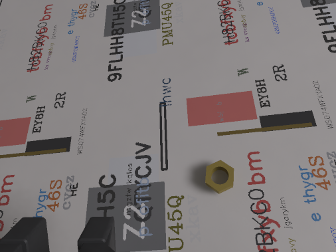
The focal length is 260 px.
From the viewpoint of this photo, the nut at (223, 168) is 7.2 inches away.
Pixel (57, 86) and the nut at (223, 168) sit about 6.9 inches from each other.
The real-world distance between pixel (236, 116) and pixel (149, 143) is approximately 2.9 inches.
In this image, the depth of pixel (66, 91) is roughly 9.7 inches.
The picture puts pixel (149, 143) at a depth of 8.3 inches.
